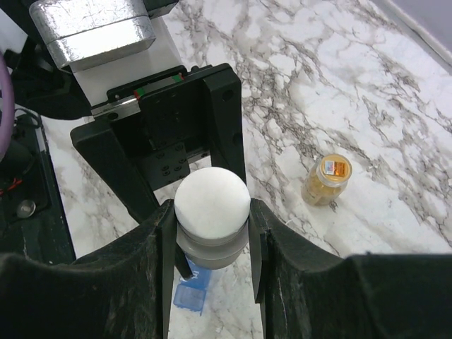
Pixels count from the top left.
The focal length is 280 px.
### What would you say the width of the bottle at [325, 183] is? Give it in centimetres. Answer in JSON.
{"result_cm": 4.8}

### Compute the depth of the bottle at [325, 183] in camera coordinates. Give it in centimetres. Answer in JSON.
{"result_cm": 34.1}

